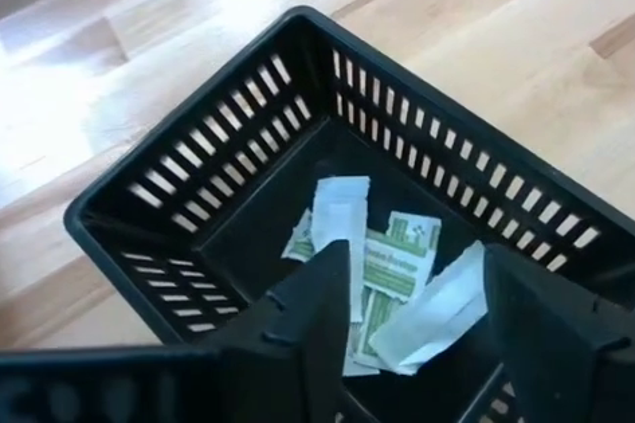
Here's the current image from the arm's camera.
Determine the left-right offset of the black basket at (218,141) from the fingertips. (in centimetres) My estimate is 7.3 centimetres left.
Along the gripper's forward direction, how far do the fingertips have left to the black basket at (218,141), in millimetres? Roughly 65 millimetres.
